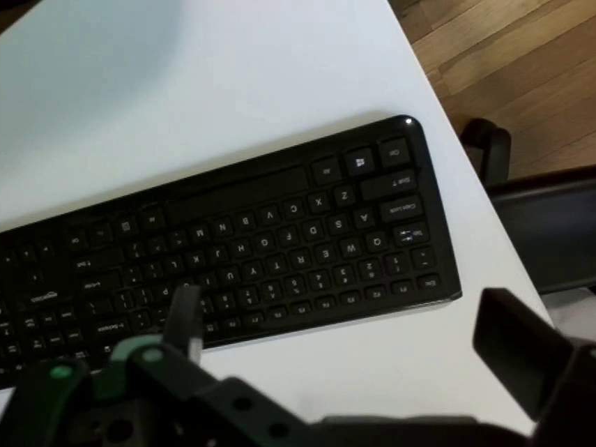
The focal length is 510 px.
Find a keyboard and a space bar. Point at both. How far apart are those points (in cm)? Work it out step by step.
Keyboard: at (305, 232), depth ~ 37.8 cm
Space bar: at (240, 196), depth ~ 38.5 cm
Gap across the image ~ 5.6 cm
Depth gap = 38.5 - 37.8 = 0.7 cm
Distance = sqrt(gap across the image**2 + depth gap**2) = sqrt(5.6**2 + 0.7**2) = 5.6 cm
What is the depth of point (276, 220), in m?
0.381
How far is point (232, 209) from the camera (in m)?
0.389
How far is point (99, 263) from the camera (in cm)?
42.2
